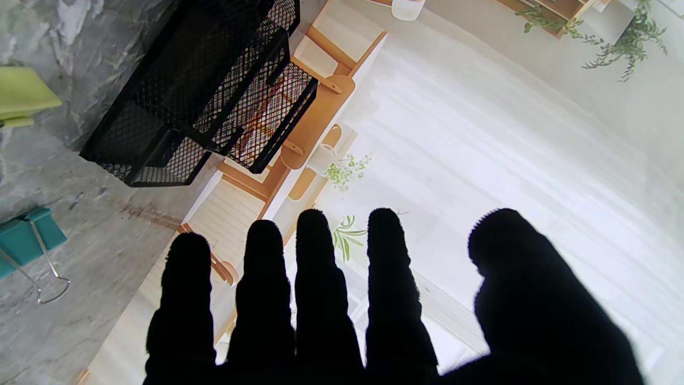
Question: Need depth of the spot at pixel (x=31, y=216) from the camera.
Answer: about 188mm

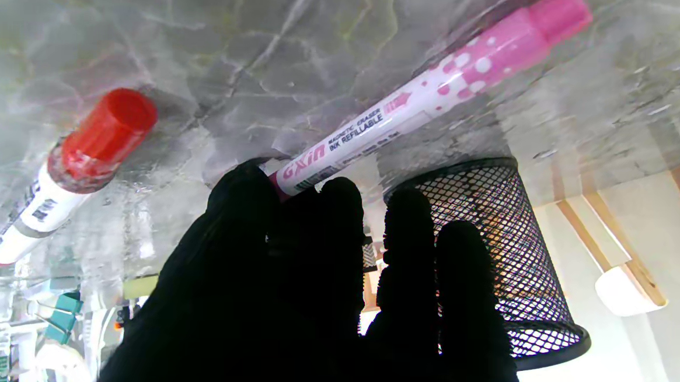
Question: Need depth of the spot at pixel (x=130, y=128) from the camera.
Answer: about 63mm

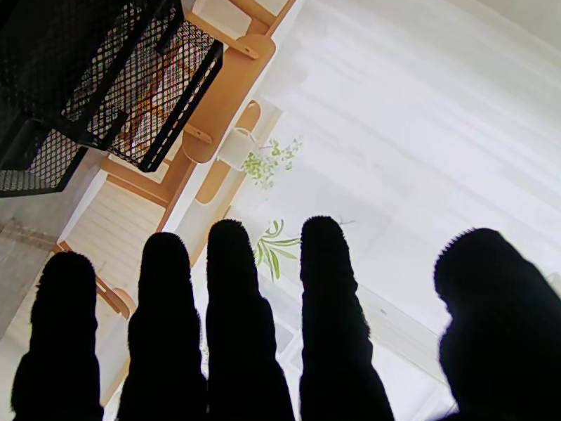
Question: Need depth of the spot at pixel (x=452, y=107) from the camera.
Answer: about 454mm

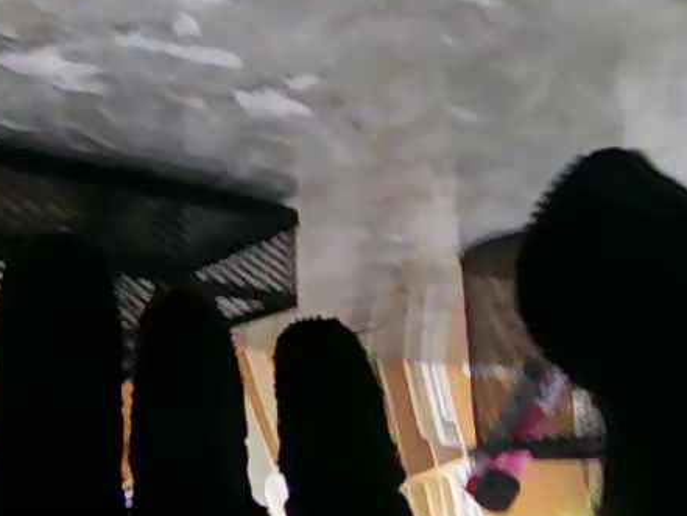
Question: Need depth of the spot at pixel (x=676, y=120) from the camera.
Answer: about 288mm

